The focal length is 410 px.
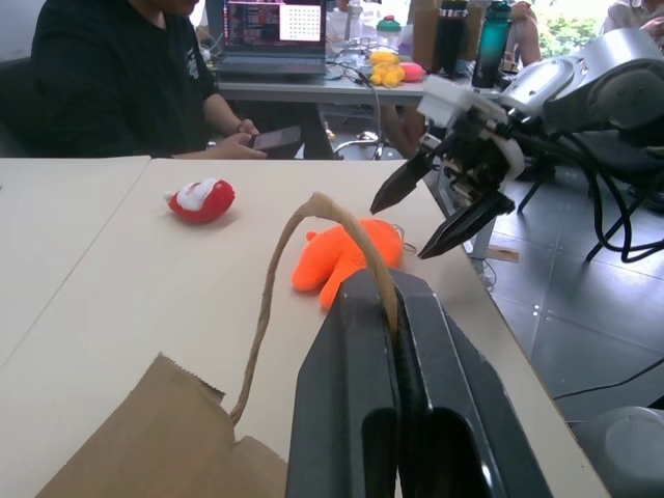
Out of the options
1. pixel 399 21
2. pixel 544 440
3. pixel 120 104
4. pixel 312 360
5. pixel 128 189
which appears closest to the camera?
pixel 312 360

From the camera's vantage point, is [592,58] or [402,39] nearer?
[592,58]

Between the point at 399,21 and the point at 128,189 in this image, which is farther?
the point at 399,21

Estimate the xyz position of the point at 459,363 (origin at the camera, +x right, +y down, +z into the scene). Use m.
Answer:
(0.020, 0.018, 0.064)

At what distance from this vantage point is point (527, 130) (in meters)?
0.319

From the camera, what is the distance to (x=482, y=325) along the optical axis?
1.201 ft

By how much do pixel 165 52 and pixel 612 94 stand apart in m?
0.872

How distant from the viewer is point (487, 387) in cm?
6.2

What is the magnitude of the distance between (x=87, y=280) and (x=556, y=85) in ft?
1.529

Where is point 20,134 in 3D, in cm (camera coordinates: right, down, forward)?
(-64.0, -23.9, 82.9)

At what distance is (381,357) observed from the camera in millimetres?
64

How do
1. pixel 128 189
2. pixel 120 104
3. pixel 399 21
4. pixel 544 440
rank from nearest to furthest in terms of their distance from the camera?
pixel 544 440, pixel 128 189, pixel 120 104, pixel 399 21

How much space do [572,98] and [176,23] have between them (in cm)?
88.8

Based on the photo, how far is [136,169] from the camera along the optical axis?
71.8 cm

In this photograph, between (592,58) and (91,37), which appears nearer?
(592,58)

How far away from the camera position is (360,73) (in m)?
1.117

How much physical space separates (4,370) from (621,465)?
1.741 feet

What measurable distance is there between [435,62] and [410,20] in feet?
0.579

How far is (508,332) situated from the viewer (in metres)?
0.360

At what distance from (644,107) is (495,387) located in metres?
0.330

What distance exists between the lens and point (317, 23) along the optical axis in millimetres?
1150

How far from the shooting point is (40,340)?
1.133 feet

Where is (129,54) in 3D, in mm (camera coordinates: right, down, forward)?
(-418, -405, 834)
